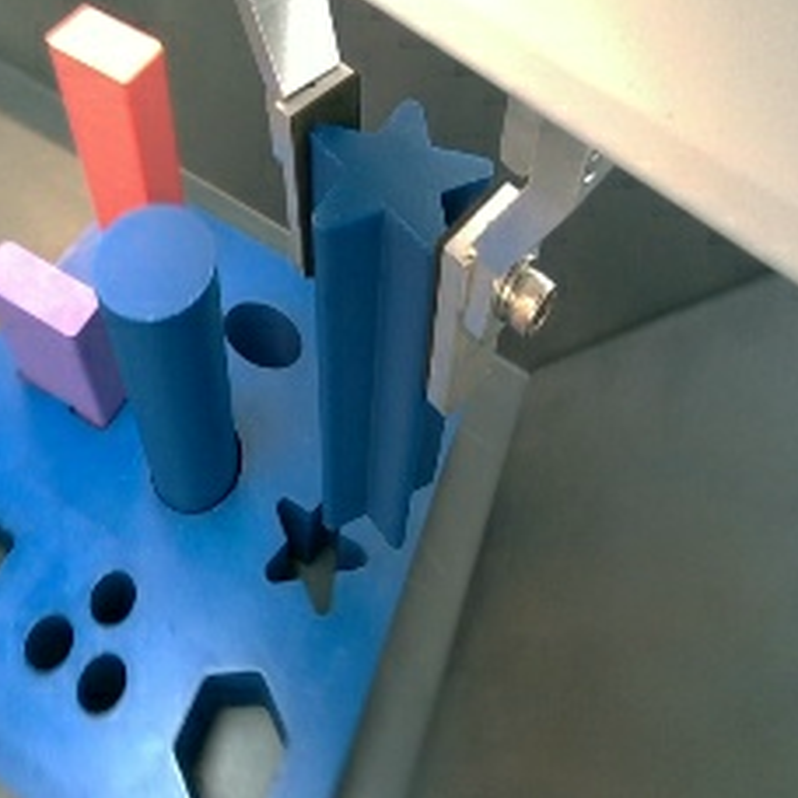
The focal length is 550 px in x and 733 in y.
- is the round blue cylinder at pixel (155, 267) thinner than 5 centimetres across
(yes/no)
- Yes
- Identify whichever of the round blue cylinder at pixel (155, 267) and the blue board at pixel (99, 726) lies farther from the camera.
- The blue board is further away.
